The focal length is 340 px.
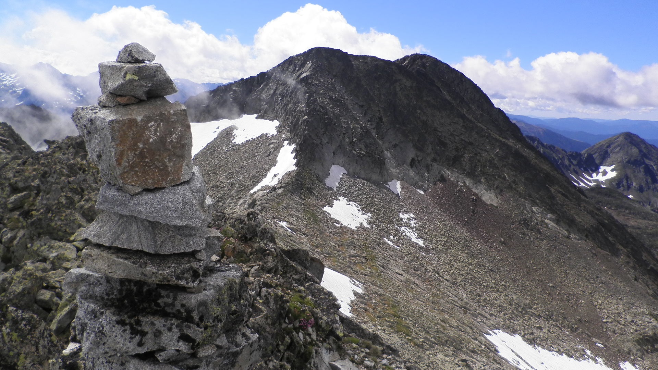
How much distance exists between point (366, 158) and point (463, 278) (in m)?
21.0

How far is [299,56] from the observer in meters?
67.8

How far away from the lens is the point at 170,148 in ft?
25.3

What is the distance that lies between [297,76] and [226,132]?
17.3 meters

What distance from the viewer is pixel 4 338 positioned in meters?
8.80

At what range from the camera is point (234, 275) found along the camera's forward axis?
8867mm

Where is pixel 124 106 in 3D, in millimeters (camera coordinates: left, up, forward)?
(4628, 1791, 7707)

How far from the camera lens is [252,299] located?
10016mm

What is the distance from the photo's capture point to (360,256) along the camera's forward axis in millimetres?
28781

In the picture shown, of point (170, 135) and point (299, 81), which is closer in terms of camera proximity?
point (170, 135)

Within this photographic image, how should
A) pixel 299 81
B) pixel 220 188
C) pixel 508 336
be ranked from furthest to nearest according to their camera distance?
pixel 299 81
pixel 220 188
pixel 508 336

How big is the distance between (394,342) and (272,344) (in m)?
8.22

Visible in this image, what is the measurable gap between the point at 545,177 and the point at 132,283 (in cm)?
7541

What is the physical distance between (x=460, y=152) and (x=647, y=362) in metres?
37.9

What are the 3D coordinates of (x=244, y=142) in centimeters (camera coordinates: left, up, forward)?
(1403, 706, 5622)

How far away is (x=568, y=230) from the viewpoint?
183ft

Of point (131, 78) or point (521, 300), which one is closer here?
point (131, 78)

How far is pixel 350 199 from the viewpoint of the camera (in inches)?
1614

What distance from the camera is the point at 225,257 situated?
13320 millimetres

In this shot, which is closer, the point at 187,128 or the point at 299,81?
the point at 187,128

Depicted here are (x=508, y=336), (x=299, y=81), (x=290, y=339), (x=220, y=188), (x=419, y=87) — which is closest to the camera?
(x=290, y=339)

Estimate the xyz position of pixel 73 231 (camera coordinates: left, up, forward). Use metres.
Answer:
(12.01, -2.16, 15.96)

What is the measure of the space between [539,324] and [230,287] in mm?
37730
